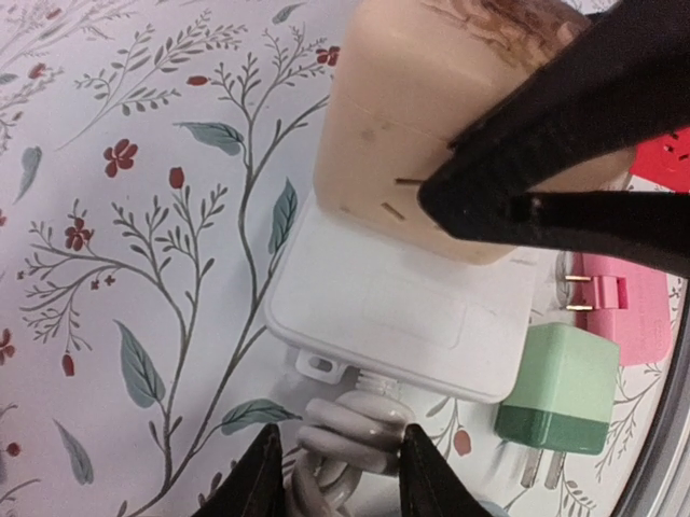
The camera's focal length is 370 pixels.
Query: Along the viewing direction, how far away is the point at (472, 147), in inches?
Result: 2.1 inches.
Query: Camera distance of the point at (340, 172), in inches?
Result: 3.1 inches.
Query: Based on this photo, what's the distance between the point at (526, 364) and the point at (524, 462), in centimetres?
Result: 4.7 centimetres.
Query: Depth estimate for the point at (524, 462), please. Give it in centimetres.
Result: 12.0 centimetres.
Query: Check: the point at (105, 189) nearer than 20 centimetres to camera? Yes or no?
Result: Yes.
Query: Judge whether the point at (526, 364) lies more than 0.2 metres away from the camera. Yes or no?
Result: No.
